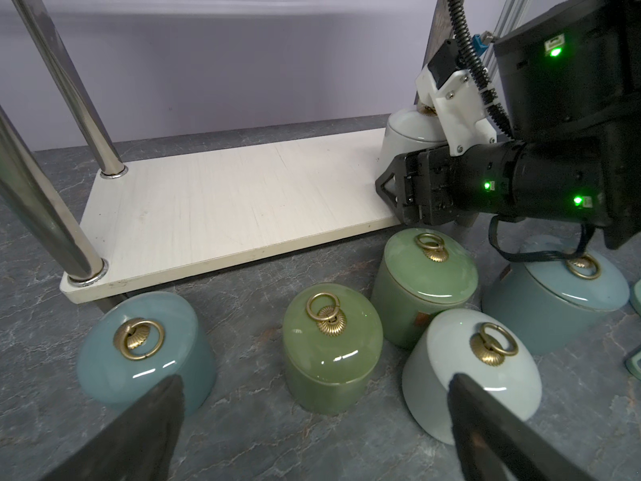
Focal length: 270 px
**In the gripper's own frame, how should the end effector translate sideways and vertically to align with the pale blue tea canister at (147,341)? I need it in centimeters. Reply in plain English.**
The alignment correction needed for the pale blue tea canister at (147,341) in the gripper frame is 10.7 cm left and 5.0 cm down.

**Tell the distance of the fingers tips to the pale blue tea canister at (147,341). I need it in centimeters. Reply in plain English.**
Approximately 13.6 cm.

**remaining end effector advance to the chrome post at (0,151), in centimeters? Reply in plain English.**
Roughly 10.7 cm ahead of the tips.

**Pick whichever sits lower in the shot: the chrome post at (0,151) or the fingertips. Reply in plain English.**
The fingertips are lower in the shot.

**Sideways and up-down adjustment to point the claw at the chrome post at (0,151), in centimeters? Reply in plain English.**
18.9 cm left and 5.7 cm up, then it's aligned.

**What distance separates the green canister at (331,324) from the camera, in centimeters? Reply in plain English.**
The depth is 18.8 cm.

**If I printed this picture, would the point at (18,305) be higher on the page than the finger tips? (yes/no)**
Yes.

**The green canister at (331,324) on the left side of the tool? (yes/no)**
No

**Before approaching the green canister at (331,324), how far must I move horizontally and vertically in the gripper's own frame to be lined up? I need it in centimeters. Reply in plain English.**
In the end effector's frame, pointing the fingers straight at the green canister at (331,324) calls for a shift of 1.5 cm right and 4.8 cm down.

